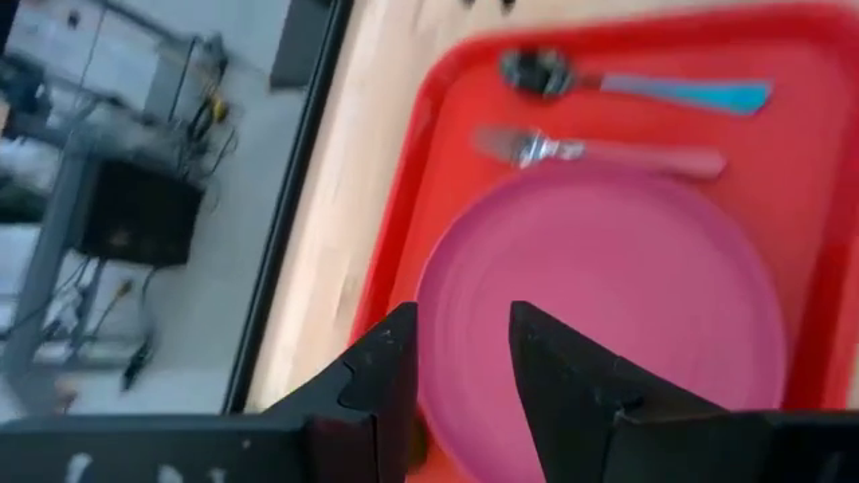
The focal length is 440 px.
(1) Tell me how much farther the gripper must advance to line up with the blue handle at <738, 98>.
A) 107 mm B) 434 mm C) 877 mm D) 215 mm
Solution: D) 215 mm
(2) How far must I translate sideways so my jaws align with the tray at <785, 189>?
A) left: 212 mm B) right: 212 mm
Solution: B) right: 212 mm
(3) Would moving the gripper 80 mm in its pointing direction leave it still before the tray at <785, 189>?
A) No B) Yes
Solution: B) Yes
